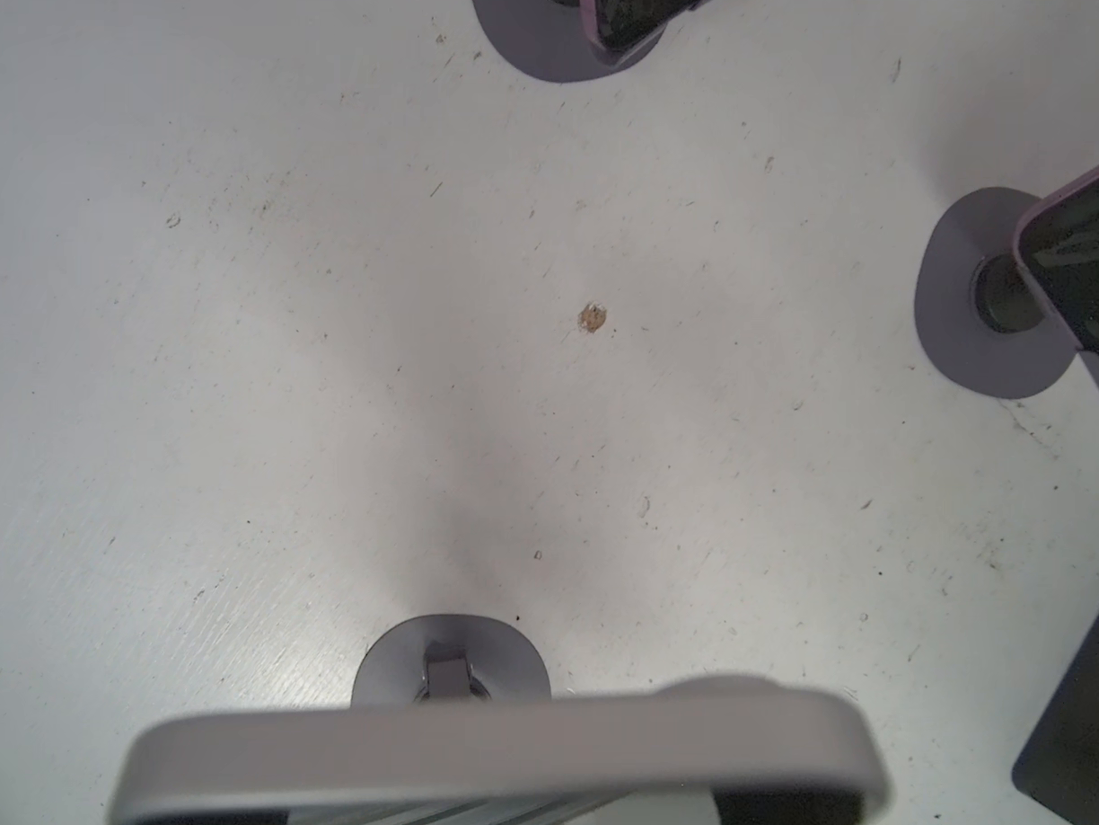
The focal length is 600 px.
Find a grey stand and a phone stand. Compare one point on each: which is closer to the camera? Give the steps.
Grey stand: at (447, 655), depth ≈ 24.5 cm
Phone stand: at (997, 344), depth ≈ 27.3 cm
Compare the depths: 24.5 < 27.3
Closer: grey stand
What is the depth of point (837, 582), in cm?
27.0
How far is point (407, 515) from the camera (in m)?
0.247
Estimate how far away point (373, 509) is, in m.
0.245
